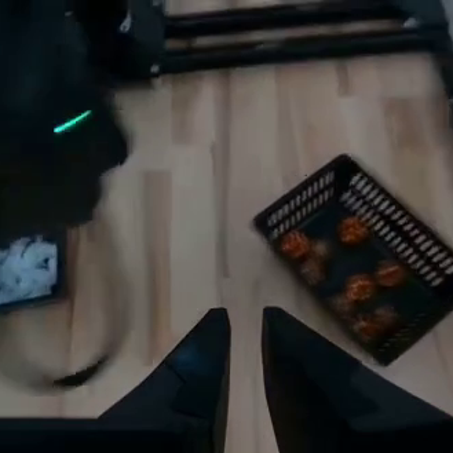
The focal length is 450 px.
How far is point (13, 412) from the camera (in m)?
0.389
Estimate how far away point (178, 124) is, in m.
0.496
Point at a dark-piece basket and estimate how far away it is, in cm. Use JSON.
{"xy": [339, 194], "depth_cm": 43.3}
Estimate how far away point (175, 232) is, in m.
0.445
